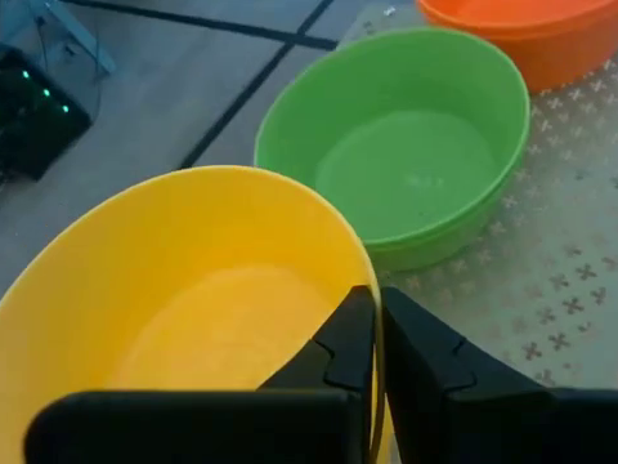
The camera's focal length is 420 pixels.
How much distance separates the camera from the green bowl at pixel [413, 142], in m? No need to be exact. Roughly 0.21 m from the viewpoint.
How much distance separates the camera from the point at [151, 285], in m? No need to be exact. Roughly 0.16 m from the viewpoint.
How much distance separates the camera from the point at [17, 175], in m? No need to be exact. Roughly 2.44 m from the viewpoint.
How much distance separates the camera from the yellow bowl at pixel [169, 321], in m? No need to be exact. Roughly 0.16 m from the viewpoint.
